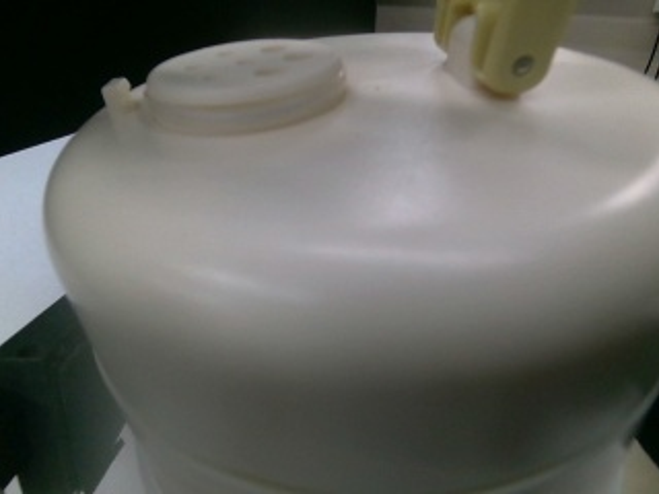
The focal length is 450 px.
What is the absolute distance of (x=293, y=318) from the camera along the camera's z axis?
4.6 cm

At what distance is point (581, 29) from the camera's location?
117.1 centimetres

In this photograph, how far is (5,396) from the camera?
0.06 metres

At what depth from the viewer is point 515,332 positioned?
4.5 cm

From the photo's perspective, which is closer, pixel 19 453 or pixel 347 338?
pixel 347 338

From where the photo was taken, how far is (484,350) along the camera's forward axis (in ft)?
0.15

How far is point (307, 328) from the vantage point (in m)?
0.04

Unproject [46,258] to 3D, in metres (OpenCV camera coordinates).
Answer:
(-0.150, 0.006, 0.232)

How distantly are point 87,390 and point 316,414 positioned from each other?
0.04 meters

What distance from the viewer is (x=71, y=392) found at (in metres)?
0.06

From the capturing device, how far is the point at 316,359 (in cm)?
4.5

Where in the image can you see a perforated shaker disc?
(246, 73)

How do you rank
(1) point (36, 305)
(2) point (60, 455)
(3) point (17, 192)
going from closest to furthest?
(2) point (60, 455), (1) point (36, 305), (3) point (17, 192)

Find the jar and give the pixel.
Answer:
(379, 278)

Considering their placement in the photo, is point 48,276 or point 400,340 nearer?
point 400,340

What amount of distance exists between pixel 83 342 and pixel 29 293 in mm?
180

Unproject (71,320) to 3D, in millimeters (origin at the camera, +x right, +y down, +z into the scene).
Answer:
(-39, 11, 67)

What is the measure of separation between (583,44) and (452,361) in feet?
4.68

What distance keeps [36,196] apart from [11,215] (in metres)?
0.02
